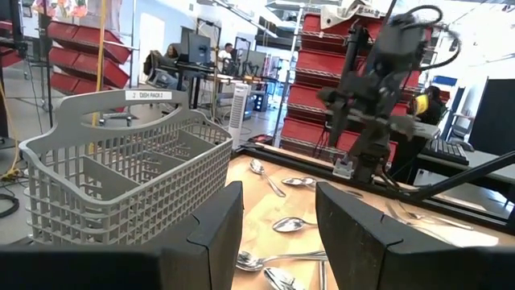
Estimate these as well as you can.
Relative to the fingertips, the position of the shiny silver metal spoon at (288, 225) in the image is lower.
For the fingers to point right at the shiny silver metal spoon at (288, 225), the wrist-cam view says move down.
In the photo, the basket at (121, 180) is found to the left of the gripper.
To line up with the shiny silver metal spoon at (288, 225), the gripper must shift right.
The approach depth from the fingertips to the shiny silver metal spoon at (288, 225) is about 308 mm.
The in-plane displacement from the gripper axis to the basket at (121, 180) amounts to 162 mm to the left and 74 mm down.
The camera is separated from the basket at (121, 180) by 283 mm.
